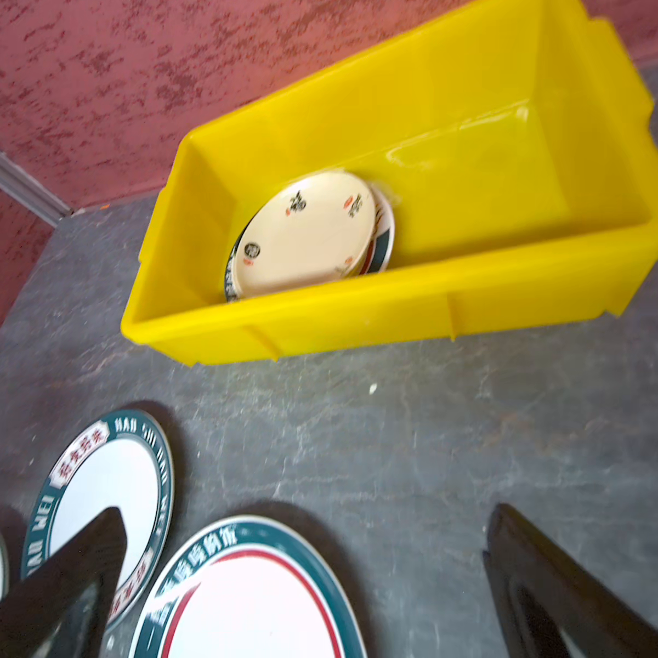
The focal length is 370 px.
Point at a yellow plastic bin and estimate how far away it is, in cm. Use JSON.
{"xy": [491, 113], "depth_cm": 35.6}
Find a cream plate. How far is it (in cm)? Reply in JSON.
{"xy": [304, 240], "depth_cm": 38.0}
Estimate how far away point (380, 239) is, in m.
0.330
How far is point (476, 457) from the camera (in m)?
0.246
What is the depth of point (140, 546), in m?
0.319
